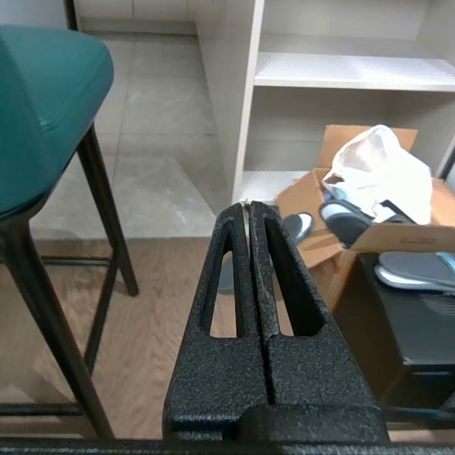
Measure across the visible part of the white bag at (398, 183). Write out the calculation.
Actual size ≈ 23.3 cm
Edges: (339, 150), (430, 201)
Apparent size = √((430 − 339)² + (201 − 150)²) = 104 px
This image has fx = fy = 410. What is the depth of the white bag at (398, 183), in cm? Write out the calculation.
Distance = focal length × actual size / apparent size = 410 × 23.3 / 104 = 91.9 cm
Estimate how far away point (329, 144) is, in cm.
99.8
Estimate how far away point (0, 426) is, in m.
0.777
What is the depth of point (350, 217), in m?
0.786
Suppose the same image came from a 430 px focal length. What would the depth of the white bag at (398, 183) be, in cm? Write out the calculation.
Distance = focal length × actual size / apparent size = 430 × 23.3 / 104 = 96.3 cm
